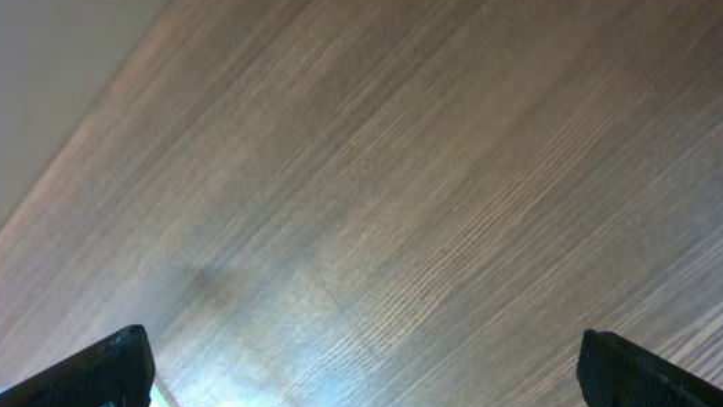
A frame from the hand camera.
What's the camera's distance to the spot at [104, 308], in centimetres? Close to 44.8 cm.
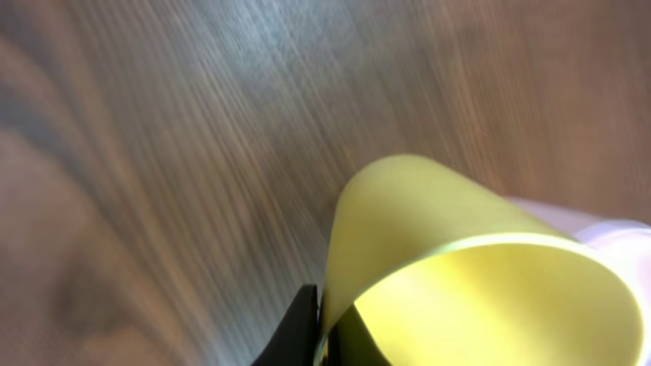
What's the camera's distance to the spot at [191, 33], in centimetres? Close to 17.2 cm.
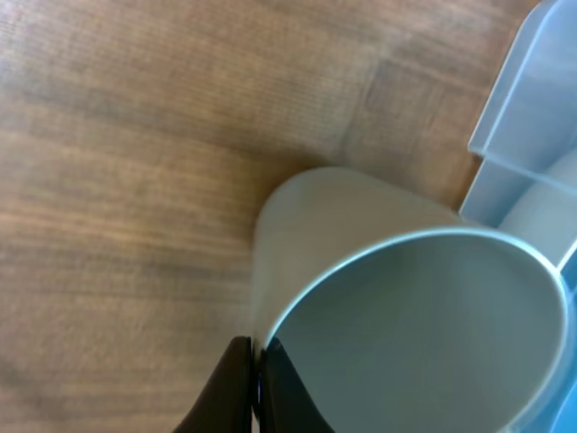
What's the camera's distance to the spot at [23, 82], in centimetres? Close to 11.9 cm.
